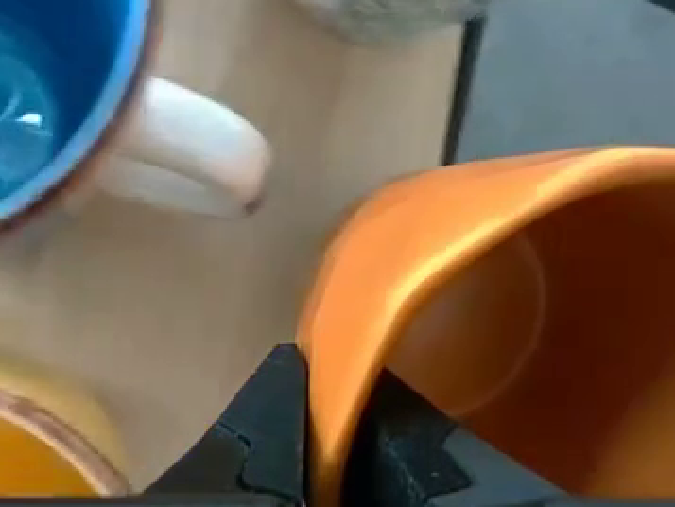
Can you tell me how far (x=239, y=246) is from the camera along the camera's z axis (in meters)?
0.202

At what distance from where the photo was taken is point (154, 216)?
0.631 feet

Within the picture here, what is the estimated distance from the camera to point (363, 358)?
74mm

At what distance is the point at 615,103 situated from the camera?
1154mm

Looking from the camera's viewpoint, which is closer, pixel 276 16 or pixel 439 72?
pixel 276 16

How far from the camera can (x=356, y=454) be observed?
8.0 centimetres

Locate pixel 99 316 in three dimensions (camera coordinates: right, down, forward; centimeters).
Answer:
(-7.4, 2.0, 18.4)

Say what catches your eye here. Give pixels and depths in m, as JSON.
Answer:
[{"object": "orange mug", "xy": [605, 341], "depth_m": 0.147}]

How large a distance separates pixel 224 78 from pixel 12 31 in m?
0.067

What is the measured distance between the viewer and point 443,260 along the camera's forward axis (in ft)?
0.246

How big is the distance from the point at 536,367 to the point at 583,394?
0.014m

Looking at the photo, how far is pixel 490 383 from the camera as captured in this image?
0.161 m

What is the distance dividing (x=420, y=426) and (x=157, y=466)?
139 millimetres

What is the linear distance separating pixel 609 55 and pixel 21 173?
1.186m

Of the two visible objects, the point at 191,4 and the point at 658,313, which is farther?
the point at 191,4

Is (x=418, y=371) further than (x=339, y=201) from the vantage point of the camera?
No

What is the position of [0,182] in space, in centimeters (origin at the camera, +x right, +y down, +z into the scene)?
(-9.8, -2.1, 16.8)

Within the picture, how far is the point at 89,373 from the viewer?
0.182m
